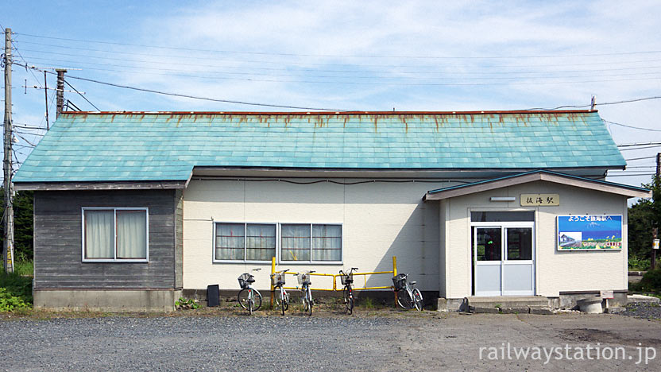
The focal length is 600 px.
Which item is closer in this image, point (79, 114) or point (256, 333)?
point (256, 333)

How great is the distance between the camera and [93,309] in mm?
13922

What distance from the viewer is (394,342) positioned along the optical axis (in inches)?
389

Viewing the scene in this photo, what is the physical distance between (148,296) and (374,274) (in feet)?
17.5

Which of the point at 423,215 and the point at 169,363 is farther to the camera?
the point at 423,215

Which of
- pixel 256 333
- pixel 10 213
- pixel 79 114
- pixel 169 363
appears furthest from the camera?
pixel 10 213

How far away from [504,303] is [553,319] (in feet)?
3.67

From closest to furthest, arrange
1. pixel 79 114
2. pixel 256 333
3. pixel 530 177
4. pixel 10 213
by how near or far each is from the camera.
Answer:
pixel 256 333, pixel 530 177, pixel 79 114, pixel 10 213

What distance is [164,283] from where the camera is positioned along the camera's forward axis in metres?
13.9

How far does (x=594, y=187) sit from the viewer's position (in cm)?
1331

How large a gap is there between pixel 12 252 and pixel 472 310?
16.1 m

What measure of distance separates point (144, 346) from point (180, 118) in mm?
8226

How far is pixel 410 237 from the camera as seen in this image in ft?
48.0

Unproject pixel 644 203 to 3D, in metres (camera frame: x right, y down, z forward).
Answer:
(12.55, 0.68, 23.98)

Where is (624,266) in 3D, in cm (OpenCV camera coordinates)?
(671, 184, 1373)

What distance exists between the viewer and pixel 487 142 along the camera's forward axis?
1534cm

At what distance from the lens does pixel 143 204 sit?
1411 cm

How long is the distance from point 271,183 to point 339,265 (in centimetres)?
262

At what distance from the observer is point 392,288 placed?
1415 cm

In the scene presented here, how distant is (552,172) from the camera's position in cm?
1322

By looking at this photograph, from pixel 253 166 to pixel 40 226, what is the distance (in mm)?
5198

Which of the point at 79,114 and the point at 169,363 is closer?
the point at 169,363

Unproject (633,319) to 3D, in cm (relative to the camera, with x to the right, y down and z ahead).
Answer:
(621, 272, 1230)
